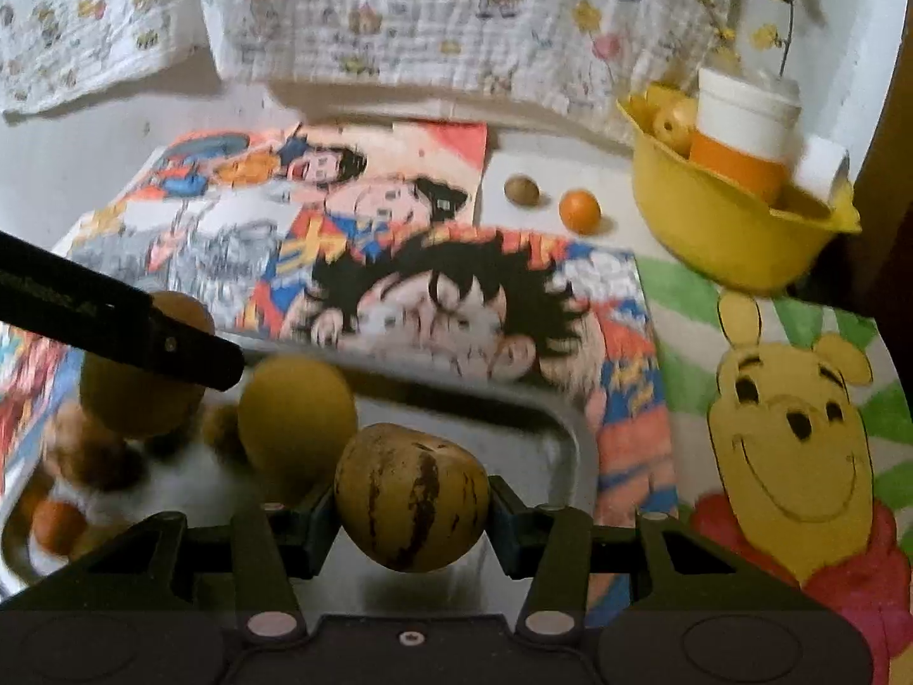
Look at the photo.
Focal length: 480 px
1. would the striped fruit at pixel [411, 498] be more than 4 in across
Nope.
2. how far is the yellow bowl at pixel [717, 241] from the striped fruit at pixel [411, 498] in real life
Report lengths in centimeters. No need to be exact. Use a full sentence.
A straight line from the striped fruit at pixel [411, 498] to the yellow bowl at pixel [717, 241] would be 29 cm long.
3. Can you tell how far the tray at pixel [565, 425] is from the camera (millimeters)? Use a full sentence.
The distance from the camera to the tray at pixel [565, 425] is 226 mm.
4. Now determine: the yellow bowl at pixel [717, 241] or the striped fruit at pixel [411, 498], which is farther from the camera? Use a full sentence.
Between the yellow bowl at pixel [717, 241] and the striped fruit at pixel [411, 498], the more distant from the lens is the yellow bowl.
